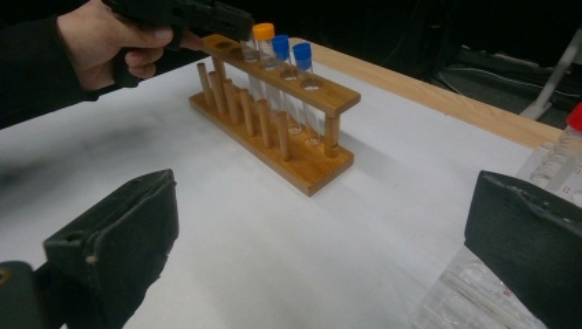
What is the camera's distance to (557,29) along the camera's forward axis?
160.6cm

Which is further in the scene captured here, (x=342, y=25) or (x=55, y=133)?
(x=342, y=25)

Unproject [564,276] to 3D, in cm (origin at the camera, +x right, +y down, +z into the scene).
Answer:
(5.6, 2.3, 6.1)

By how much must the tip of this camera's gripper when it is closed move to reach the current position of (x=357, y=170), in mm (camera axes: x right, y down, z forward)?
(62, 0, 203)

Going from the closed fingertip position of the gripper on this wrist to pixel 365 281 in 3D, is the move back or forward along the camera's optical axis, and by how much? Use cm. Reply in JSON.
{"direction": "forward", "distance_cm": 11.4}

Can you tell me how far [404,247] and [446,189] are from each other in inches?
3.36

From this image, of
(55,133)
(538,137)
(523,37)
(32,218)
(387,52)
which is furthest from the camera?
(523,37)

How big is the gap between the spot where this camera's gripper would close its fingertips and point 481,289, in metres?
0.11

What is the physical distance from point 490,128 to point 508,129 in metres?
0.02

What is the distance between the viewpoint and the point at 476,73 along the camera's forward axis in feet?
5.65

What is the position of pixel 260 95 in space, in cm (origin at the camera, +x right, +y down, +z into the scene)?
(-3.6, -8.1, 35.2)

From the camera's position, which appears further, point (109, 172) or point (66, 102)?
point (109, 172)

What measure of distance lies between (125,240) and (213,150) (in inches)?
11.72

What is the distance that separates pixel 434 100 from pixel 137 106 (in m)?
0.44

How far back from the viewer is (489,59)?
183.6 cm

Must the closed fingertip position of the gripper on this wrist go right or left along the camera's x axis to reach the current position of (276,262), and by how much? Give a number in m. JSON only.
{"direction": "left", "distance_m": 0.020}

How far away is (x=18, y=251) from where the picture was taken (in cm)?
26.1

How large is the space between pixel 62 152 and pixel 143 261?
1.260 feet

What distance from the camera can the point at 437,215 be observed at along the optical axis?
0.27m

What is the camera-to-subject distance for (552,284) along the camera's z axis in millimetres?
63

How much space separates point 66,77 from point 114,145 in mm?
116

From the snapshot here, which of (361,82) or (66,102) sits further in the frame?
(361,82)

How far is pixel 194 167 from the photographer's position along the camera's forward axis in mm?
333

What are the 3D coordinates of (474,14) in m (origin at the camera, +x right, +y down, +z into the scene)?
(1.115, -0.910, 1.797)

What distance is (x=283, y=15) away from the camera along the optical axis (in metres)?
1.45

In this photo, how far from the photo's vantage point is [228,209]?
286 millimetres

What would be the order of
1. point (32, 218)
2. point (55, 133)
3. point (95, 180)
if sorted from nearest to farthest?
point (32, 218), point (95, 180), point (55, 133)
